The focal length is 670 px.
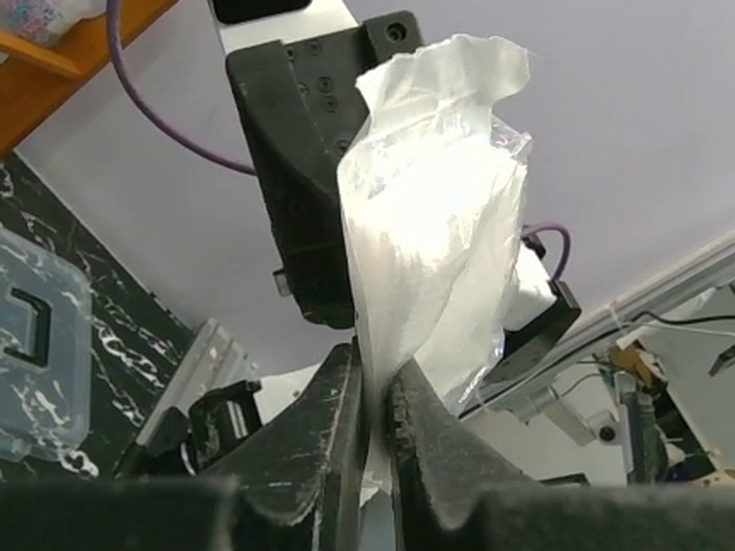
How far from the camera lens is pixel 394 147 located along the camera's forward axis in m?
0.140

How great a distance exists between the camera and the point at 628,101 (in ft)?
2.474

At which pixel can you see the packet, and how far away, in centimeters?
(430, 186), 14.0 centimeters

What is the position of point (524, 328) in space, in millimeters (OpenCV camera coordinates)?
(131, 44, 556)

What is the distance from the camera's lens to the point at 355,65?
261 millimetres

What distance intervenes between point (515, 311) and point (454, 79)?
40.3 centimetres

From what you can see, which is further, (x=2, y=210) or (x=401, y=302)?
(x=2, y=210)

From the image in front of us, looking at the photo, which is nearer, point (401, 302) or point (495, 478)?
point (495, 478)

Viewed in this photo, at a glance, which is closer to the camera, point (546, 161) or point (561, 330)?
point (561, 330)

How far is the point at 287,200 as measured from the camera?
0.811 feet

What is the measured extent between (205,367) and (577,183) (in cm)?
50.7

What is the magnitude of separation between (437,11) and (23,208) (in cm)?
49.5

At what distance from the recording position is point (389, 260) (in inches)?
4.94

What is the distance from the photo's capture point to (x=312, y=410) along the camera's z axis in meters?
0.103

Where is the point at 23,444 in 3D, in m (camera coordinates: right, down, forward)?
(-0.285, 0.140, 0.556)

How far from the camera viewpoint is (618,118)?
0.762 m

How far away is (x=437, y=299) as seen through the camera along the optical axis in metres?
0.136

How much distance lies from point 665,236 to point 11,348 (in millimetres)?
735
